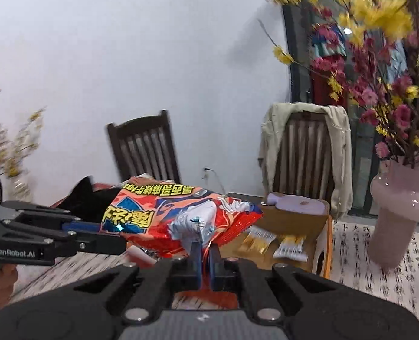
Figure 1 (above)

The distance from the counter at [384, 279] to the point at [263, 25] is 183 centimetres.
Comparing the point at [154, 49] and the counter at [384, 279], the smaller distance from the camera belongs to the counter at [384, 279].
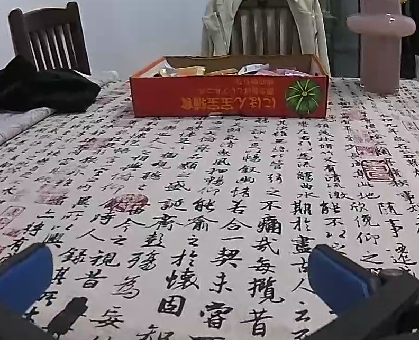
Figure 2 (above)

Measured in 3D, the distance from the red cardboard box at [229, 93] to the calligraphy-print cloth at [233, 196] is 27 centimetres.
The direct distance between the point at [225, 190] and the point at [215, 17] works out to 133 centimetres.
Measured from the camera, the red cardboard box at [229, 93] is 62 centimetres away.
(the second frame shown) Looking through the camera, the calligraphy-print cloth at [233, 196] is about 40 centimetres away.
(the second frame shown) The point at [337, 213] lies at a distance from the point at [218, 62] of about 54 centimetres.
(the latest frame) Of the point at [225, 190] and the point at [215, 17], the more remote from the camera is the point at [215, 17].
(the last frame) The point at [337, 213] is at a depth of 36 centimetres.
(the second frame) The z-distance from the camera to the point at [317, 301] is 26 centimetres.
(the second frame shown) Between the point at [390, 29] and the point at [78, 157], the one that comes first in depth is the point at [78, 157].
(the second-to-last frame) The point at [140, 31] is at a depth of 101 centimetres.
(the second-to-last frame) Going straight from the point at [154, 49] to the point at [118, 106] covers 43 centimetres.
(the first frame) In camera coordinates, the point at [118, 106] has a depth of 97 centimetres.
